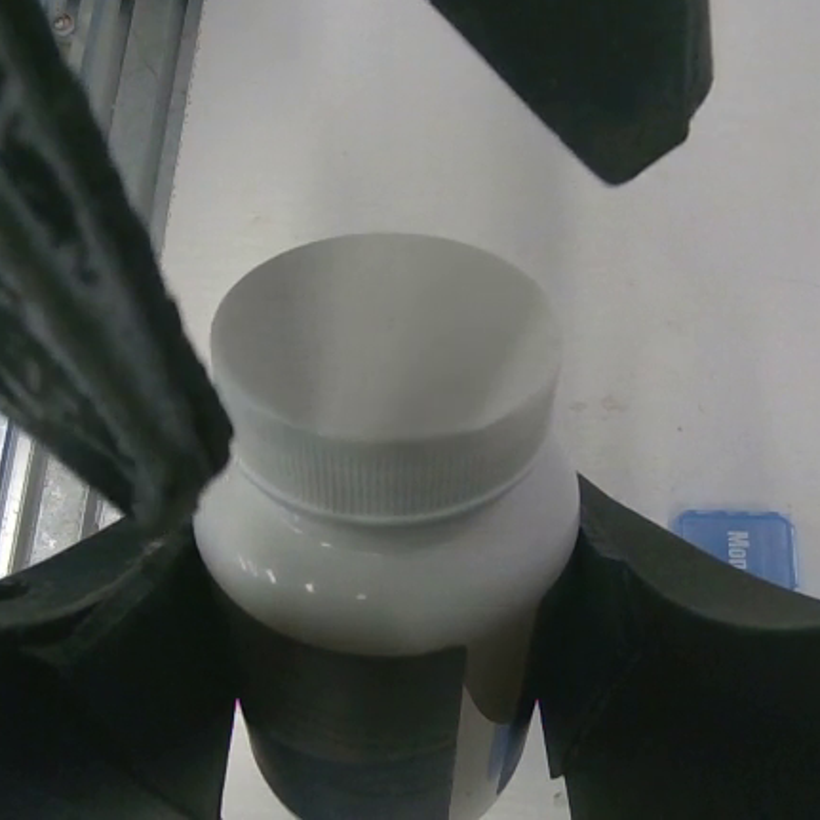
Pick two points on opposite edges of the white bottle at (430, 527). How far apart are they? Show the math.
True span ~ 5.1 cm
Edges: (196, 527), (577, 527)
Apparent span = 577 - 196 = 381 px
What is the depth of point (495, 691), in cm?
10.1
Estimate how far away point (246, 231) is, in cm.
34.0
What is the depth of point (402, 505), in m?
0.08
